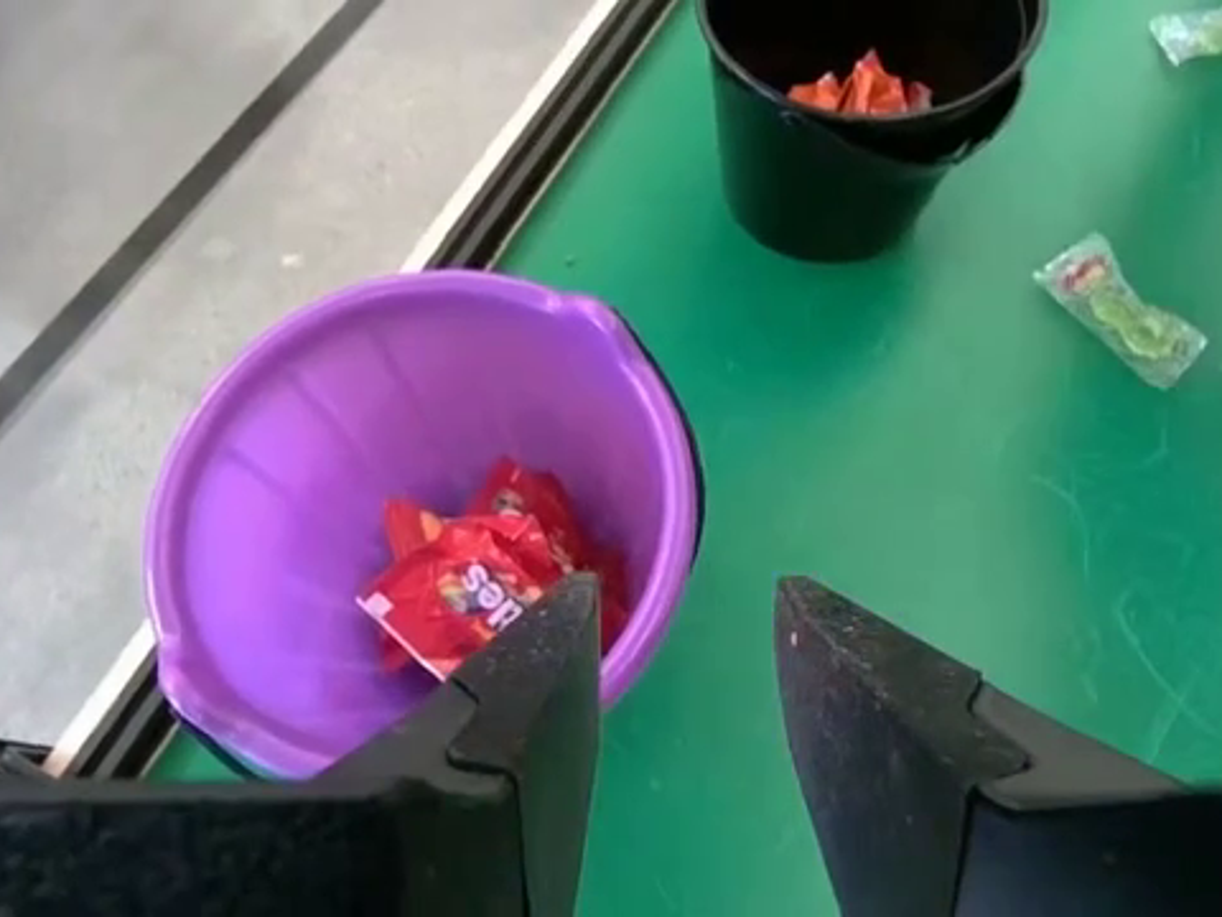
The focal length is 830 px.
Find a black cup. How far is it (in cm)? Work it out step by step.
Position in the image: (831, 177)
Opposite edges: (719, 131), (996, 131)
Span in the image = 996 - 719 = 277 px
Real span ~ 11.9 cm
Distance = focal length * real span / span in the image = 830 * 11.9 / 277 = 35.7 cm
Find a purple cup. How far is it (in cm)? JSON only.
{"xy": [441, 370], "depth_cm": 31.5}
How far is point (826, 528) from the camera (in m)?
0.376
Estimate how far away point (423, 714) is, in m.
0.068
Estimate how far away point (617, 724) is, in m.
0.349
